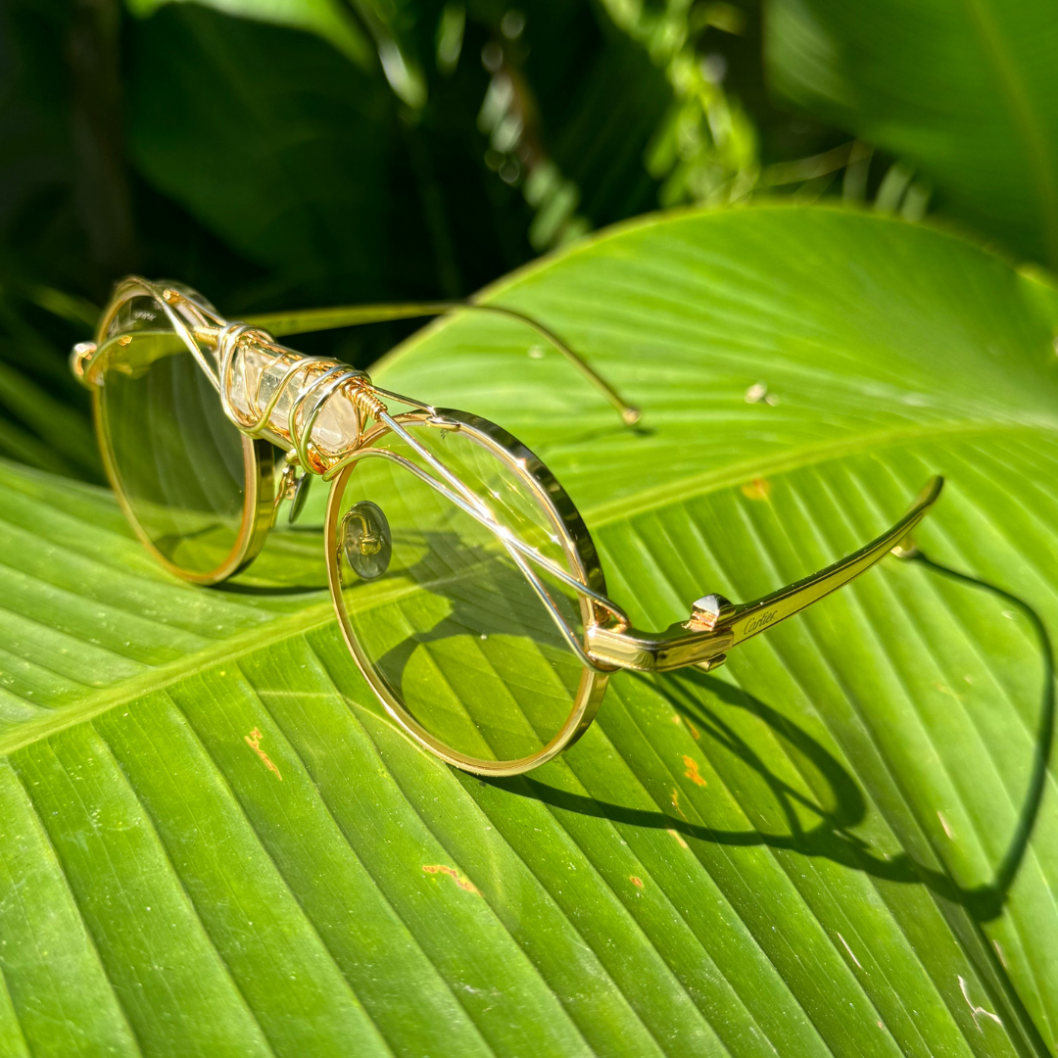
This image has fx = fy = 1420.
> The clear quartz crystal at (264, 385) and the tinted yellow lens at (459, 596): distance?
Approximately 1.9 inches.
> what is distance of the clear quartz crystal to the camera
Approximately 8.9 inches.
> Longest side of the tinted yellow lens at (459, 596) — how long?
Approximately 2.0 inches.
> Estimate the distance from the camera to the eyeglasses.
Approximately 8.6 inches.
